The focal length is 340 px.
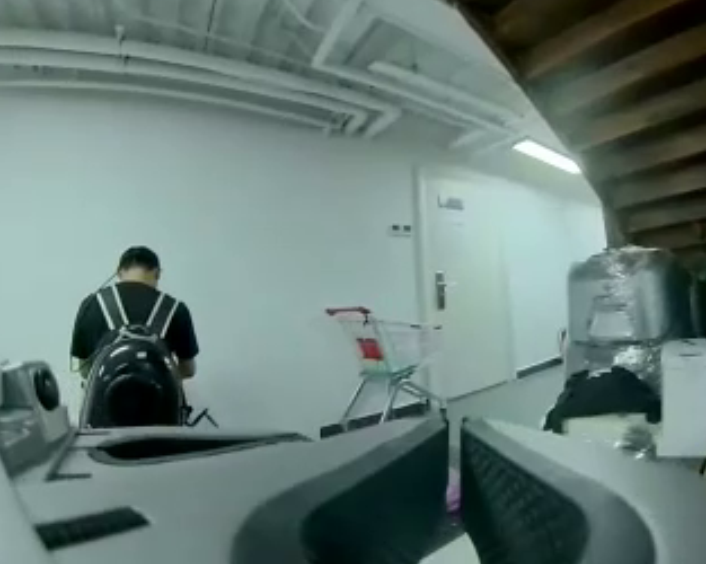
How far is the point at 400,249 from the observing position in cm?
271.9

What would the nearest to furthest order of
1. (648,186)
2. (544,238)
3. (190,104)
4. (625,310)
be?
(625,310)
(648,186)
(190,104)
(544,238)

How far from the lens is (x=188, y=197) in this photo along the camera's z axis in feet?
6.935

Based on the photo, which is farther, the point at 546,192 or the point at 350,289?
the point at 546,192

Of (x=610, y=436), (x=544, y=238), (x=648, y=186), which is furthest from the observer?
(x=544, y=238)

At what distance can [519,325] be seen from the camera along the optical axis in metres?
3.232

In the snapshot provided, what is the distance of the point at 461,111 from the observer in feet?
7.338

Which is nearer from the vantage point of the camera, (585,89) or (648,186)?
(585,89)

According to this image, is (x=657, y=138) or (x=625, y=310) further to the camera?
(x=657, y=138)

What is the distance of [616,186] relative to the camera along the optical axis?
177.2 cm

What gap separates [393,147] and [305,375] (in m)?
1.903

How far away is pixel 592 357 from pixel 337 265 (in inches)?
69.24

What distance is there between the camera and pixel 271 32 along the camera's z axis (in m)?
1.895

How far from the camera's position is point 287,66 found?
2152 millimetres

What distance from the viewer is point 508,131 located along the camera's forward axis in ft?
8.144

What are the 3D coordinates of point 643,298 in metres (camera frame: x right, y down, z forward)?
(1.192, 0.097, 1.087)

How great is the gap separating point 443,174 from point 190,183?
205.3cm

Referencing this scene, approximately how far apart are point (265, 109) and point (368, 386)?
203.3 centimetres

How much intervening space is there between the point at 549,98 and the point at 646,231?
1.233m

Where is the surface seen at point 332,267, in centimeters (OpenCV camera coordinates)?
(-14.6, -10.3, 248.0)

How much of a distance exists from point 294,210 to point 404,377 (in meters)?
1.342

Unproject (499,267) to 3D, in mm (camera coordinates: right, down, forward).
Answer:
(1438, -135, 3171)

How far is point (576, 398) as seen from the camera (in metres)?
1.014
